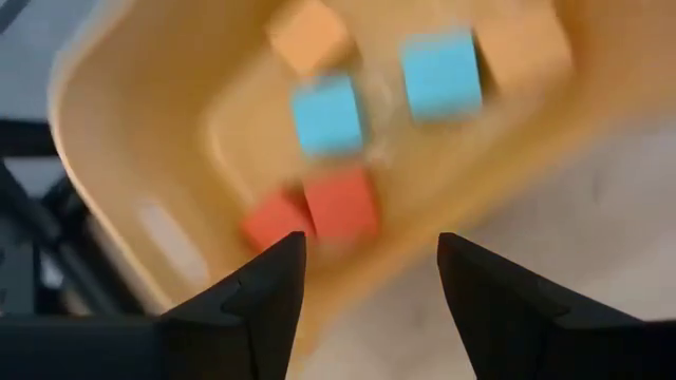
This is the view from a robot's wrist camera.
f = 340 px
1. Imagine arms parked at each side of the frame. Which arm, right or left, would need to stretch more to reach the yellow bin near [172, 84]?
right
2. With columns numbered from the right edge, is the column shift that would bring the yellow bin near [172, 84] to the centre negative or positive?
negative
